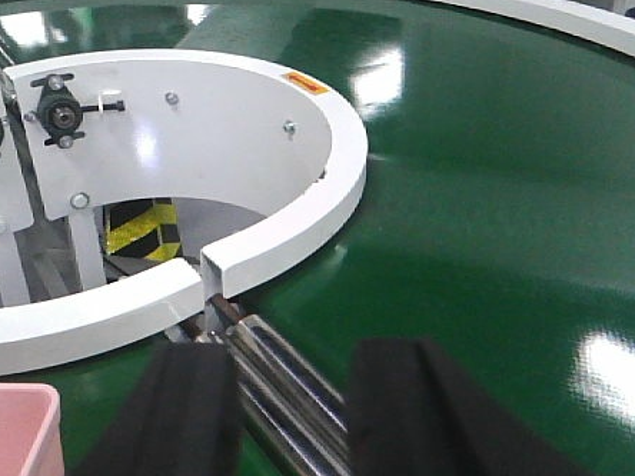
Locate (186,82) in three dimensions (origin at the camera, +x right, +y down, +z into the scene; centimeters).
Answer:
(-18.6, -22.1, 99.1)

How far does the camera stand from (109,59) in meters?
0.979

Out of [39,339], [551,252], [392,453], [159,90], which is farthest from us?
[159,90]

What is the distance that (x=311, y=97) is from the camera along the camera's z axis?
86.8cm

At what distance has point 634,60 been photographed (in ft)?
3.521

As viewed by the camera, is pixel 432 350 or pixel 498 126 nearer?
pixel 432 350

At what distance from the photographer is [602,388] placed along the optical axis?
1.778 ft

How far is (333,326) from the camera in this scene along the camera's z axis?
23.33 inches

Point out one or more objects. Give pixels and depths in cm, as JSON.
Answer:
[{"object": "steel rollers", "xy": [293, 403], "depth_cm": 52.1}]

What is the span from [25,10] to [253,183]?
62.7cm

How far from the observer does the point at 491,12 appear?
1.265 meters

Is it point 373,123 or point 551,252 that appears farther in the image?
point 373,123

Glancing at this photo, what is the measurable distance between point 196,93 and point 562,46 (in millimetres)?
581

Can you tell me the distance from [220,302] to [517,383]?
0.243 metres

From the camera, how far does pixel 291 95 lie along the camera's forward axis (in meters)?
0.905

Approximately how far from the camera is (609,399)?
0.531 meters

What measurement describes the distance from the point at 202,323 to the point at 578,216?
0.395 m

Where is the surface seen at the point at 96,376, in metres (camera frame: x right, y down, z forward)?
(-0.167, 0.105, 0.539)
